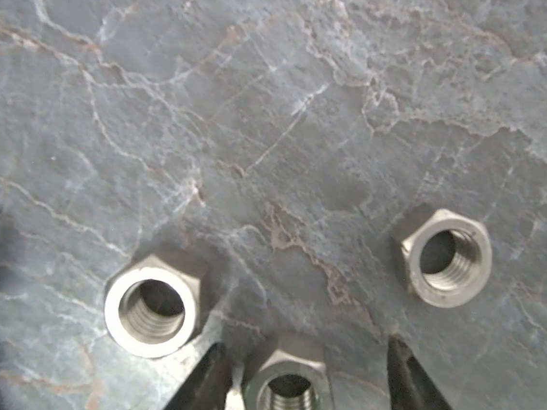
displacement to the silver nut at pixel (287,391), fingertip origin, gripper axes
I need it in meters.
0.009 left, 0.010 down and 0.000 forward
